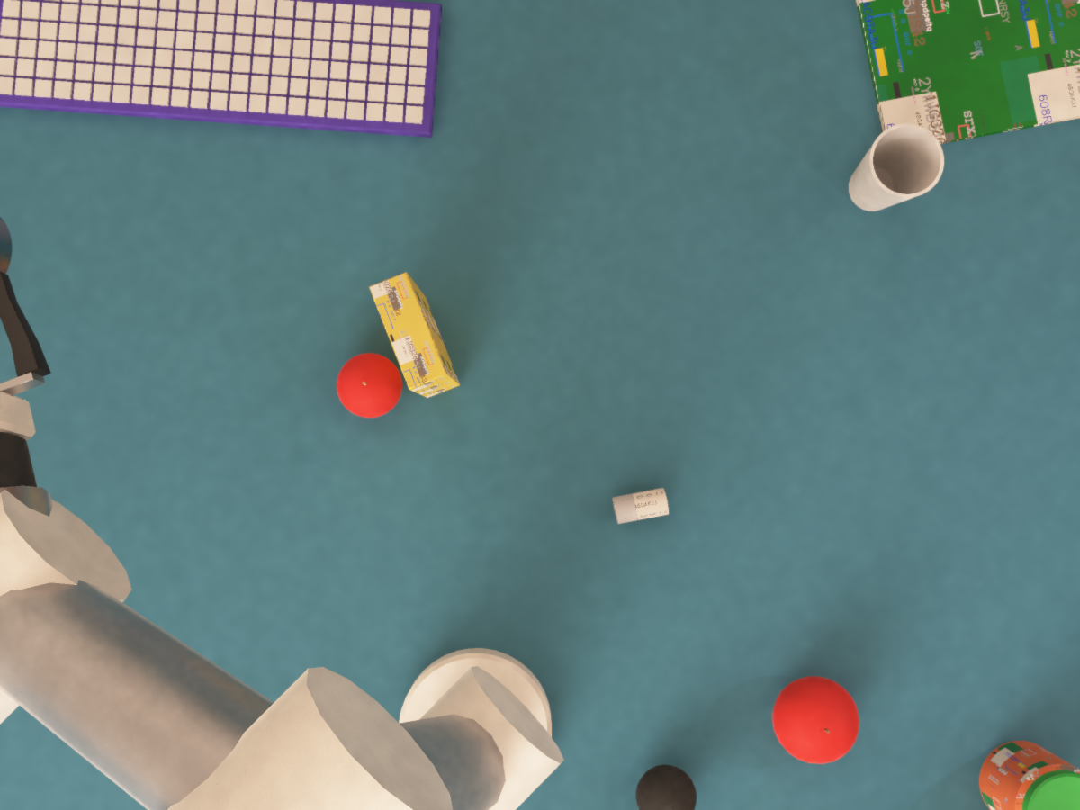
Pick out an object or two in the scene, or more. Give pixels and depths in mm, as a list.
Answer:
- ball (666, 789): 1049 mm
- cup (896, 167): 1101 mm

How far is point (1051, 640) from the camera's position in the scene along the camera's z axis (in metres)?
1.11

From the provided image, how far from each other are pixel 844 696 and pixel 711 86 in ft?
1.96

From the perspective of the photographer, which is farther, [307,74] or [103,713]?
[307,74]

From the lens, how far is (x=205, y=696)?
0.63 meters

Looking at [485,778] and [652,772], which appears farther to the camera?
[652,772]

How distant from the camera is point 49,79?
1.11m

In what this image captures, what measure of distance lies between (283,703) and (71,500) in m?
0.61

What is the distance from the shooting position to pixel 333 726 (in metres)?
0.57

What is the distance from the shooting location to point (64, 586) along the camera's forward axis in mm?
727

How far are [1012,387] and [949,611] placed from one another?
0.23 metres

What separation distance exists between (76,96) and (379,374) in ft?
1.34

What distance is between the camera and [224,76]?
1111 mm

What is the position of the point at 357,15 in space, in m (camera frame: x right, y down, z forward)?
(-0.177, -0.379, 1.113)

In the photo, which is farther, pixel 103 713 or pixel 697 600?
pixel 697 600

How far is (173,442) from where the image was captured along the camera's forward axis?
1.11 meters

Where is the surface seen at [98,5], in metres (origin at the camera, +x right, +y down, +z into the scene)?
(-0.431, -0.390, 1.116)

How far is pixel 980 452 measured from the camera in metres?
1.11
